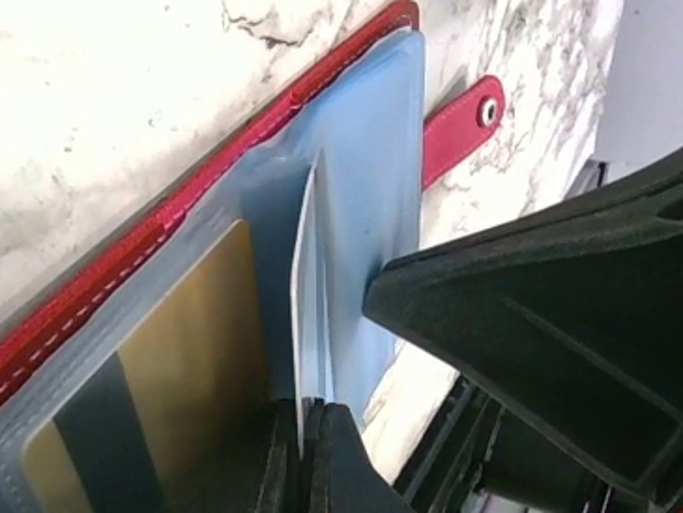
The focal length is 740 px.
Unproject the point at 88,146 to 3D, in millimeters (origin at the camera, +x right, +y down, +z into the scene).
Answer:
(-34, -15, 100)

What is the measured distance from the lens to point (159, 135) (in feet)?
0.369

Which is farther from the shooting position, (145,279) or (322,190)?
(322,190)

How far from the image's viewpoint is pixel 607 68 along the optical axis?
0.549m

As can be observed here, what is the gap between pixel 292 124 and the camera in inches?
5.52

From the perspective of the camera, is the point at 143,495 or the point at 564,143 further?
the point at 564,143

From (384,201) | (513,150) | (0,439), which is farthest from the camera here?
(513,150)

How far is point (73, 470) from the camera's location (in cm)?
9.3

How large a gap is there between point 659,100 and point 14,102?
594 millimetres

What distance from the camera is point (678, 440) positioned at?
152 mm

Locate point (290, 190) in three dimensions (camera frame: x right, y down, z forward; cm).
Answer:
(-0.9, -1.1, 12.9)

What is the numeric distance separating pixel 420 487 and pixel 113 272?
0.263 meters

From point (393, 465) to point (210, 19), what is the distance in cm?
21.2

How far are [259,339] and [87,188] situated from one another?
0.159 feet

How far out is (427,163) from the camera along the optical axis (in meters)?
0.222

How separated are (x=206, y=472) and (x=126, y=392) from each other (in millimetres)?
16

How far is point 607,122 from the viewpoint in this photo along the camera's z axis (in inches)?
24.31

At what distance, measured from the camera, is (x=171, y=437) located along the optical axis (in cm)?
11.4

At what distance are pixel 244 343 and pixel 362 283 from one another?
0.052m

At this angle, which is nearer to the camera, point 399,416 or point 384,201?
point 384,201

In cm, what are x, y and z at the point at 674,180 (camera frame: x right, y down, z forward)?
(7.0, -1.6, 15.5)

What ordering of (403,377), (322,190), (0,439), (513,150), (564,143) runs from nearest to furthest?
1. (0,439)
2. (322,190)
3. (403,377)
4. (513,150)
5. (564,143)

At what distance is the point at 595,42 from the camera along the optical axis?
0.472 metres
